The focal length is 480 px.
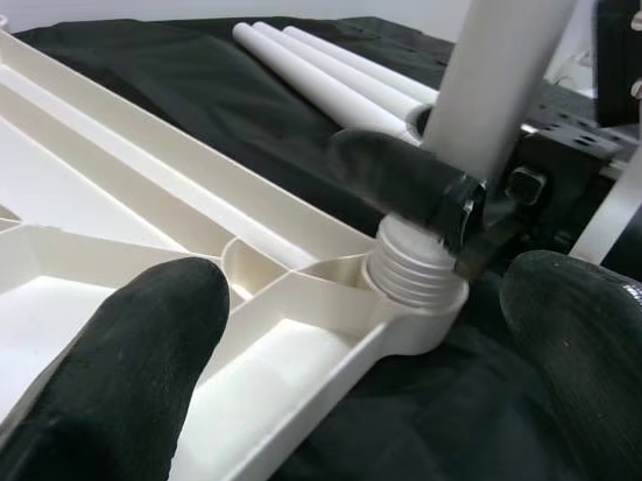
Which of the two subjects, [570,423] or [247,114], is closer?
[570,423]

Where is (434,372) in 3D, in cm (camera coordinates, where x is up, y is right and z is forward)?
(-5.9, 5.1, 20.8)

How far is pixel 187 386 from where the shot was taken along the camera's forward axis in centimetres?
7.9

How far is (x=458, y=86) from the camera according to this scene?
18.2cm

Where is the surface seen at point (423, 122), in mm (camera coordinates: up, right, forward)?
(58, 50, 229)

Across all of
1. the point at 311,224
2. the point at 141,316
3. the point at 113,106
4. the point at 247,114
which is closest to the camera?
the point at 141,316

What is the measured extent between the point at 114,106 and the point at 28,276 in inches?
5.91

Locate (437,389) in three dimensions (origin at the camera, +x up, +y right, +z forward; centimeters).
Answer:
(-6.5, 5.1, 20.2)

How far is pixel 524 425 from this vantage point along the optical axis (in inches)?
7.71

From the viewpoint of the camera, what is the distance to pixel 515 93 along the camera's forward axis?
175mm

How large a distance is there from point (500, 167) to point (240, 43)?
380 millimetres

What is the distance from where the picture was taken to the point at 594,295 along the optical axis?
0.244 feet

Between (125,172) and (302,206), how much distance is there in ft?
0.337

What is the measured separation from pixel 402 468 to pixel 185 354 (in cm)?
12.6

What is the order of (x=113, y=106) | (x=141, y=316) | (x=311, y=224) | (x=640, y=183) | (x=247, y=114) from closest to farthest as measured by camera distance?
(x=141, y=316) < (x=640, y=183) < (x=311, y=224) < (x=113, y=106) < (x=247, y=114)

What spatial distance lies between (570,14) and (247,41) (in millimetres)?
376

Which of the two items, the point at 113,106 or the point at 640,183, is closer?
the point at 640,183

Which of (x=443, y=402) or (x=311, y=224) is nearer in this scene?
(x=443, y=402)

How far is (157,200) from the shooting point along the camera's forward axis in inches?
9.93

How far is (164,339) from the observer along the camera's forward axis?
0.073m

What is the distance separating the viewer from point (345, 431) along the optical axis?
0.586ft

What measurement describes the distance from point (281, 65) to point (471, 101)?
30.0 cm

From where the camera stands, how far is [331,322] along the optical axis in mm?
210
